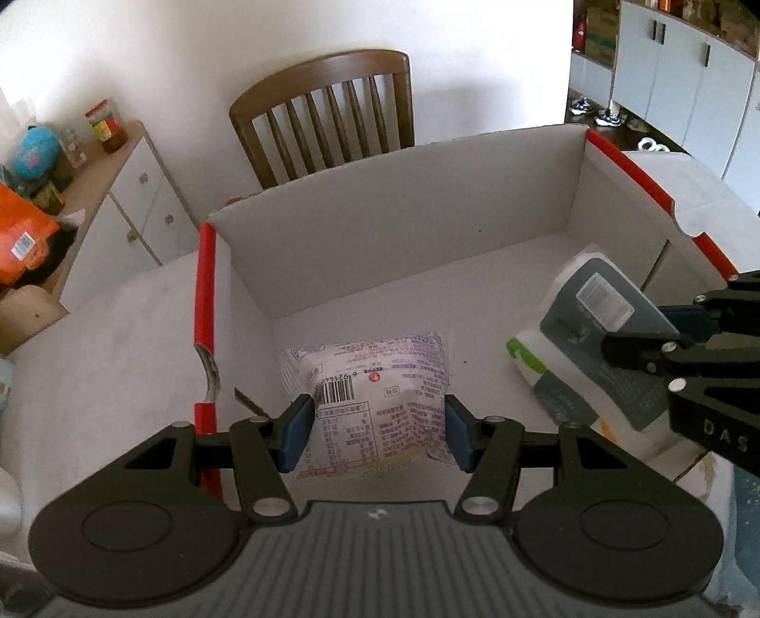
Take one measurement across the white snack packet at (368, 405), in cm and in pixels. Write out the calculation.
True size ≈ 5.4 cm
Endpoints: (361, 342), (376, 470)
Size in pixels = sqrt((376 - 361)^2 + (470 - 342)^2) = 129 px
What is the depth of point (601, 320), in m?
0.158
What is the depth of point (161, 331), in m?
0.289
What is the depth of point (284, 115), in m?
0.739
